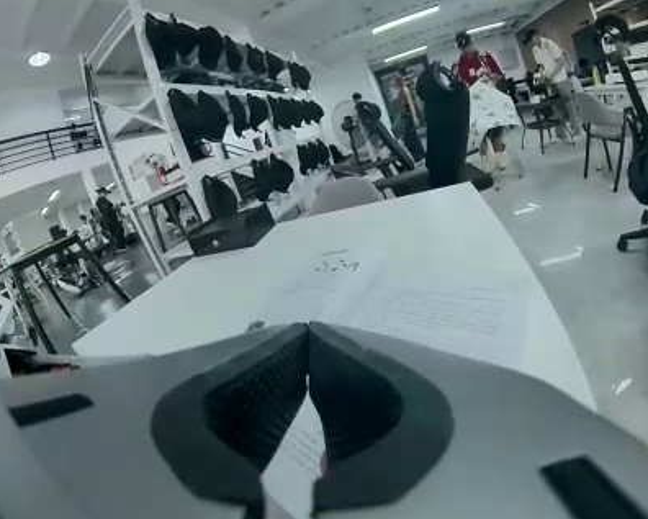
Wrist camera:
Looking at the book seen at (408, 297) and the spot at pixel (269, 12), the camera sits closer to the book seen at (408, 297).
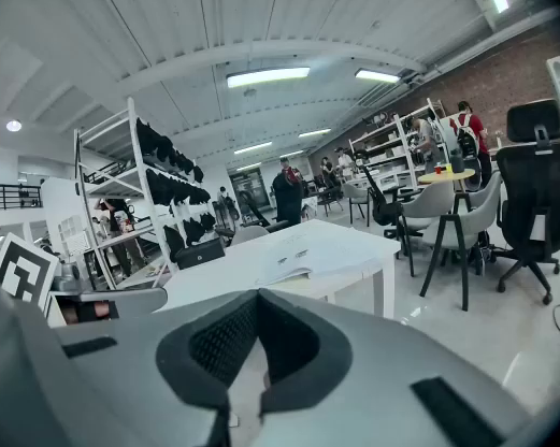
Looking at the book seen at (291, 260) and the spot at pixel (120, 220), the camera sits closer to the book seen at (291, 260).
